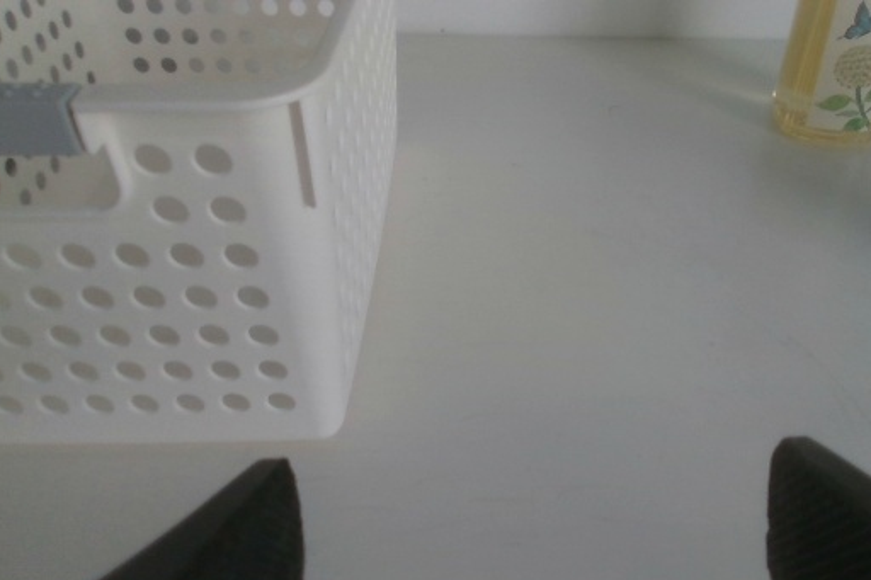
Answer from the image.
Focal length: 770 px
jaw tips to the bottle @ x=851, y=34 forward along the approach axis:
34.2 centimetres
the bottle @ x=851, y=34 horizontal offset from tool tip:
17.8 centimetres to the right
